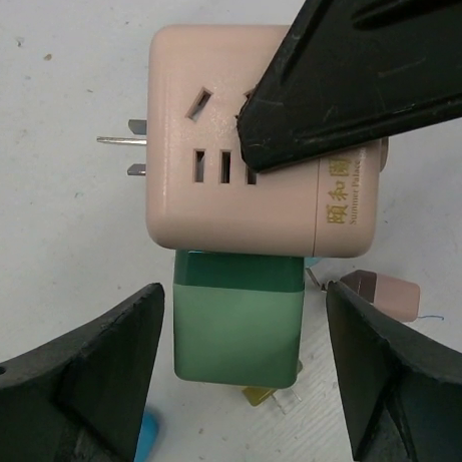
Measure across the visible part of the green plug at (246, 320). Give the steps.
Real size: about 4.0 cm
Endpoints: (173, 316), (300, 323)
Size in the image = sqrt((300 - 173)^2 + (323 - 316)^2) = 127 px
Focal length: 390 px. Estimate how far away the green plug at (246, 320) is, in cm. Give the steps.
Depth = focal length * real size / size in the image = 390 * 4.0 / 127 = 12.3 cm
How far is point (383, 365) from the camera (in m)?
0.082
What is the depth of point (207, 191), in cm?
9.4
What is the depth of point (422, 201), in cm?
31.5
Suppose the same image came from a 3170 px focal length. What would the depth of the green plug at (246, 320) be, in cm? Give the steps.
Depth = focal length * real size / size in the image = 3170 * 4.0 / 127 = 99.8 cm
